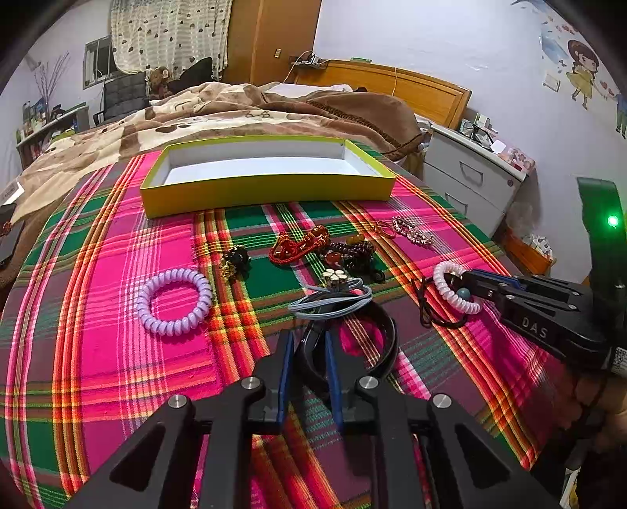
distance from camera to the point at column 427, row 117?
98.4 centimetres or so.
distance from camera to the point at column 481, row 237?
27.0 centimetres or so.
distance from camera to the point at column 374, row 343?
14.3 centimetres or so.
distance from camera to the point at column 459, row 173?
71.7 centimetres or so.
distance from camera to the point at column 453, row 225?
27.4 centimetres or so.
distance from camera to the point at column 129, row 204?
21.2 centimetres or so.
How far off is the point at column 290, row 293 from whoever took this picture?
It's 16.2 centimetres away.
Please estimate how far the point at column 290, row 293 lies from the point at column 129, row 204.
I'd say 22.3 centimetres.
